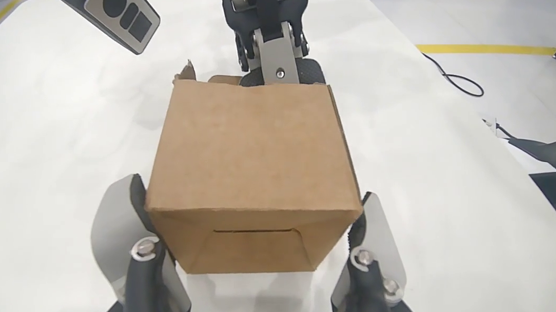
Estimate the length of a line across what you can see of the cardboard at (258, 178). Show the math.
Physical size ≈ 8.3 cm
Edge pixels: (154, 161), (360, 196)
Size in pixels = √((360 - 154)² + (196 - 161)²) = 209 px
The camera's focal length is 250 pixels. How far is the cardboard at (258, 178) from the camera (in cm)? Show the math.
Depth = focal length · physical size / size in pixels = 250 · 8.3 / 209 = 9.9 cm
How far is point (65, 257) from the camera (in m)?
0.159
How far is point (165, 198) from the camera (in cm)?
9.2
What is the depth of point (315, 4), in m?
0.396
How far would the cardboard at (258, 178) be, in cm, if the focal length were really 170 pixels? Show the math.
Depth = focal length · physical size / size in pixels = 170 · 8.3 / 209 = 6.8 cm
